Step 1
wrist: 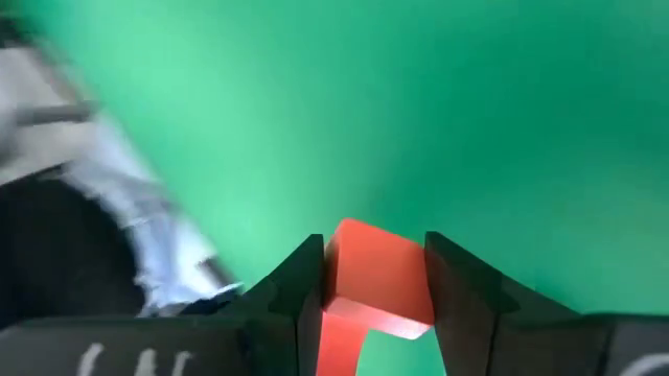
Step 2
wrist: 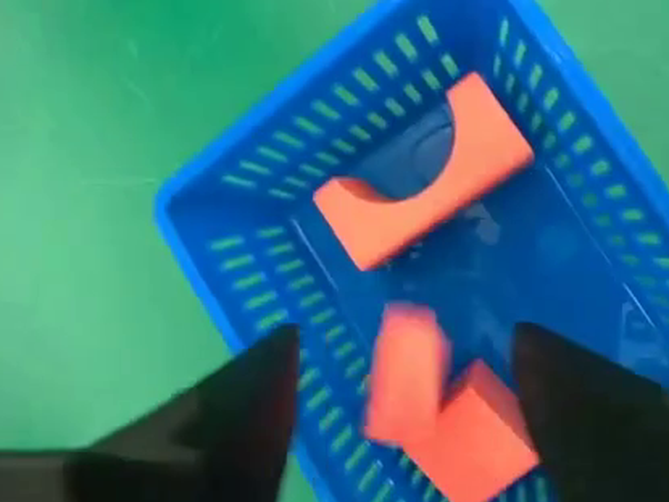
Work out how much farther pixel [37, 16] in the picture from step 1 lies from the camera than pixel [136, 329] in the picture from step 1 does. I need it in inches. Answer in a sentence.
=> I'd say 7.0 in.
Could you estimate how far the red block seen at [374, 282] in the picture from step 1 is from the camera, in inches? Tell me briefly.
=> About 3.6 in.
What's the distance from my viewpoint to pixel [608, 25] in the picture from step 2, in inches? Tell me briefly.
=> Somewhere near 6.1 in.
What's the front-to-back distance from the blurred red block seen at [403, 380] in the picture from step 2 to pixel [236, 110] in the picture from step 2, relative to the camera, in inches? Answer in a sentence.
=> I'd say 2.1 in.
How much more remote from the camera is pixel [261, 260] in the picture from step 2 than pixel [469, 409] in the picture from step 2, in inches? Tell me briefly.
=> 0.9 in farther.
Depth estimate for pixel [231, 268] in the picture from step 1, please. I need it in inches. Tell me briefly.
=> 9.1 in, roughly.
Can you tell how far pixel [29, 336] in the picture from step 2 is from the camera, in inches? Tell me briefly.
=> Roughly 9.7 in.
